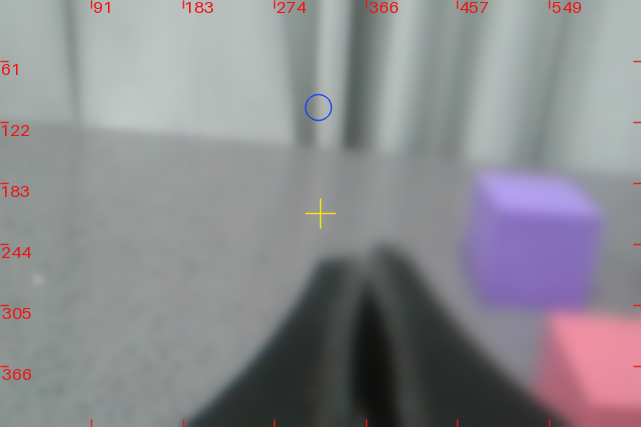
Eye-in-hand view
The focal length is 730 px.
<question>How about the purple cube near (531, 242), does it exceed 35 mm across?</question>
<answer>yes</answer>
